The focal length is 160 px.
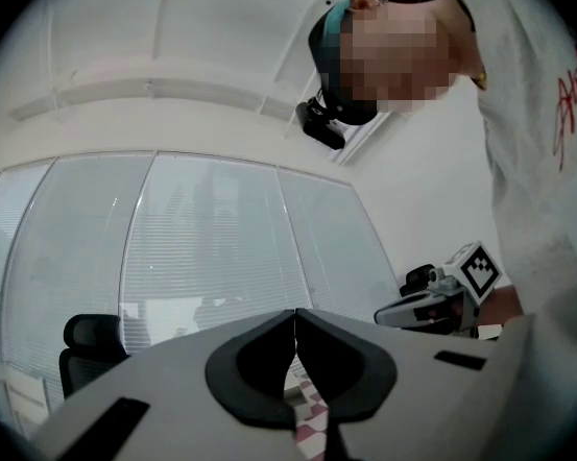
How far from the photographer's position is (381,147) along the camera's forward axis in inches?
72.62

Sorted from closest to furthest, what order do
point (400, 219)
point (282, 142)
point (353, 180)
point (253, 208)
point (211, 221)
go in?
point (211, 221), point (253, 208), point (400, 219), point (282, 142), point (353, 180)

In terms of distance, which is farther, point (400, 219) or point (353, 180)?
point (353, 180)

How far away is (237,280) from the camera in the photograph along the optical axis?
87.2 centimetres

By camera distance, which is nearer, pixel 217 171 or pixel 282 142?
pixel 217 171

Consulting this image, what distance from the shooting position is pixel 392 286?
1.415 meters

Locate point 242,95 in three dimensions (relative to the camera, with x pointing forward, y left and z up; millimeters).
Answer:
(1672, 610, 1765)

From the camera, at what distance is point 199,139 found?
4.186 feet

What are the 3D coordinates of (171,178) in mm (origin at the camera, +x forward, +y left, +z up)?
(986, 853, 383)

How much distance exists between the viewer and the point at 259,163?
1442 millimetres

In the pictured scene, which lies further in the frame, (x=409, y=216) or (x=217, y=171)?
(x=409, y=216)

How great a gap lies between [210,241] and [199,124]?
4.431ft

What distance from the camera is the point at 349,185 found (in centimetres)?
198.9

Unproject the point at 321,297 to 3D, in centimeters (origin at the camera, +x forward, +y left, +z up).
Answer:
(103.5, -23.3, -47.4)

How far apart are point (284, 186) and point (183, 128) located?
3.871 feet

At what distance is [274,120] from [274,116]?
0.071 m

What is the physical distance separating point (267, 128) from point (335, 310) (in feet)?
7.023

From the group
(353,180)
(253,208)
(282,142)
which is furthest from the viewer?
(353,180)

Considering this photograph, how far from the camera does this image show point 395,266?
1.538 m

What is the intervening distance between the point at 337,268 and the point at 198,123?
6.516ft

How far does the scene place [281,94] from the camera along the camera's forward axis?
1.666m

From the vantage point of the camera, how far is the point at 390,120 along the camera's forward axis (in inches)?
66.23

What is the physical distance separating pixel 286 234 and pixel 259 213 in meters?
0.257
